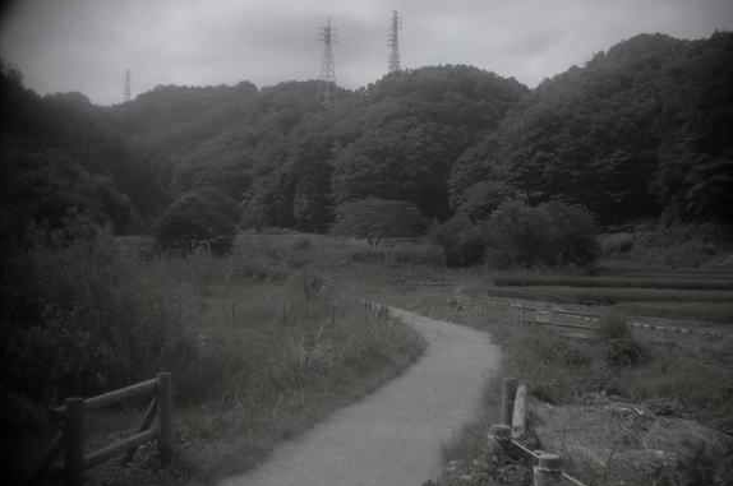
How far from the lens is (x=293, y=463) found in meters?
7.15

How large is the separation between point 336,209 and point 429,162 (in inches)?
412

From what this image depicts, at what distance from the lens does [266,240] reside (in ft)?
169

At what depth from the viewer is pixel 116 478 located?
19.4 ft

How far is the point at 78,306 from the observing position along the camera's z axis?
9.09m

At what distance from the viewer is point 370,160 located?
63947 millimetres

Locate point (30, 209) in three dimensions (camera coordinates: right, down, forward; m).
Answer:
(-4.94, -0.49, 10.09)

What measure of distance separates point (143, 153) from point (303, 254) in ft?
38.8

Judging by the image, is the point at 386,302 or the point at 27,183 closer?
the point at 27,183

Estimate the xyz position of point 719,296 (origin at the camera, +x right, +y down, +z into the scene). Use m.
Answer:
(12.44, 1.88, 22.80)

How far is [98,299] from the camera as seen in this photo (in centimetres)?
958

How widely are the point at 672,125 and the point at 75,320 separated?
50869 millimetres

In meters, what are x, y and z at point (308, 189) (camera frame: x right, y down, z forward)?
(-5.98, -5.54, 69.37)

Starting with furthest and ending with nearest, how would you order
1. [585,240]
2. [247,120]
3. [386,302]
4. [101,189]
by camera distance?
[247,120] > [585,240] > [386,302] > [101,189]

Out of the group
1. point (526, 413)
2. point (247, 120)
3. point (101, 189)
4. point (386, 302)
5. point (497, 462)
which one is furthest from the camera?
point (247, 120)

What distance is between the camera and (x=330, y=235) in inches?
2265

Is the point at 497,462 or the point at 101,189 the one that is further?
the point at 101,189

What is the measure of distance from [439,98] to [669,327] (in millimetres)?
55745

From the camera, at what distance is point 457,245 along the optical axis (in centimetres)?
4353

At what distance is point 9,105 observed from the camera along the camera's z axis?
10.5 meters

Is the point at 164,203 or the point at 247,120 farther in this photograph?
the point at 247,120

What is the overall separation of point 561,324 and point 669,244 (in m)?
28.2

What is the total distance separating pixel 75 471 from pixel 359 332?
1002cm
